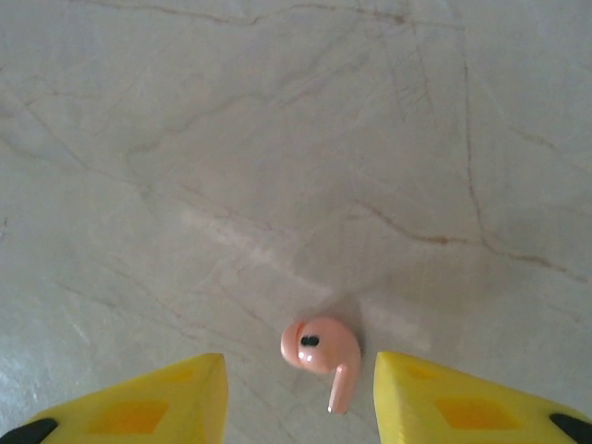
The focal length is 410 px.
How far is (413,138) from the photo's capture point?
0.329ft

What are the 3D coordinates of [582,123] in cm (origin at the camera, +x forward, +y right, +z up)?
(8.8, 6.2, 2.1)

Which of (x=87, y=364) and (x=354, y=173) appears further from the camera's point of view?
(x=87, y=364)

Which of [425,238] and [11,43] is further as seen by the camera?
[11,43]

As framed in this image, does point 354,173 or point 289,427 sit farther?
point 289,427

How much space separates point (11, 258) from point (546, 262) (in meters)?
0.183

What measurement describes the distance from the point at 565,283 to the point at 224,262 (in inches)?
3.60

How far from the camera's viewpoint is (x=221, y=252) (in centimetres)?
12.7

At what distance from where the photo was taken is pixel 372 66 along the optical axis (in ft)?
0.324

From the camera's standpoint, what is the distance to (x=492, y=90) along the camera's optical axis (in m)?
0.092

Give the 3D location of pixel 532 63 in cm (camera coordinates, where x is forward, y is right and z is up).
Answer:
(8.8, 5.1, 3.4)

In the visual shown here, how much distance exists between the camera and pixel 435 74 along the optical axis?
0.095 metres

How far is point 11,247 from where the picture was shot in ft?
0.518

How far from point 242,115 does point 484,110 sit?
0.061m

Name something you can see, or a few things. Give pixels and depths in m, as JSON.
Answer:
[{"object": "loose earbud", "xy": [324, 353], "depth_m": 0.118}]

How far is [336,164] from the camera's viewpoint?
108mm

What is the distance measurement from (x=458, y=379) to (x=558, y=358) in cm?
4.7

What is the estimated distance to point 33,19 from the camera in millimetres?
126
